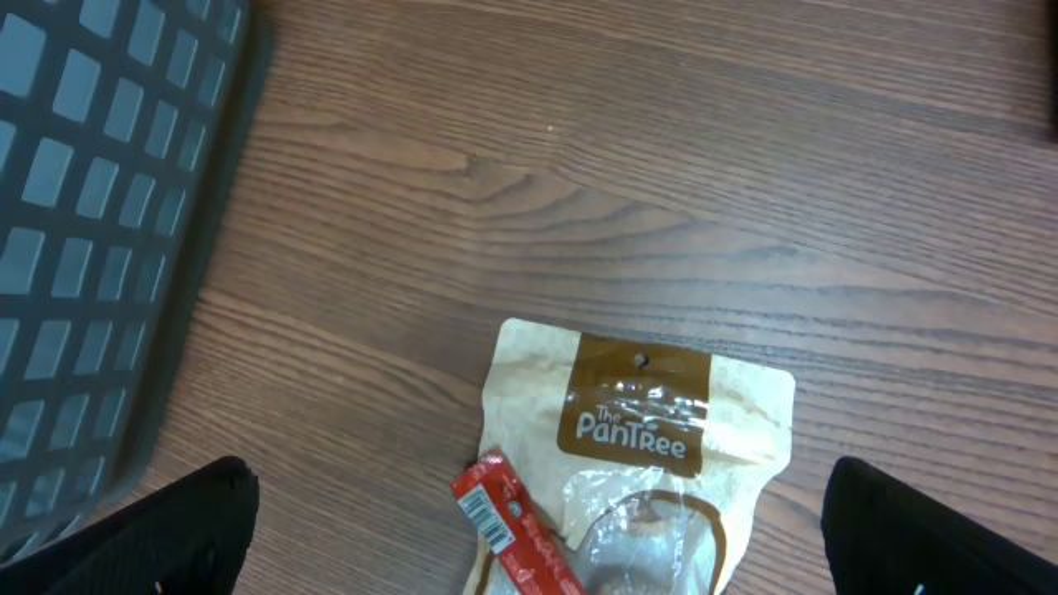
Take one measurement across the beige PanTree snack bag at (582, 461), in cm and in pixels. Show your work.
Physical size ≈ 14.5 cm
Edges: (482, 444), (759, 492)
Size in the image = √((759 - 482)² + (492 - 444)²) = 281 px
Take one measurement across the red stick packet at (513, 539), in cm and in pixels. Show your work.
Physical size ≈ 2.9 cm
Edges: (493, 553), (541, 521)
Size in the image = √((541 - 493)² + (553 - 521)²) = 58 px
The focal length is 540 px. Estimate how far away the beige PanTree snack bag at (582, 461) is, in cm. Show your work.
Depth = focal length × physical size / size in the image = 540 × 14.5 / 281 = 27.9 cm
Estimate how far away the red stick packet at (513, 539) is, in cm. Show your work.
Depth = focal length × physical size / size in the image = 540 × 2.9 / 58 = 27.0 cm
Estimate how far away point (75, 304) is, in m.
0.237
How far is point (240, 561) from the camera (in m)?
0.091
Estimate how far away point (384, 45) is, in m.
0.330
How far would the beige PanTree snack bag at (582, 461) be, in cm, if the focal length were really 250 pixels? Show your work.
Depth = focal length × physical size / size in the image = 250 × 14.5 / 281 = 12.9 cm
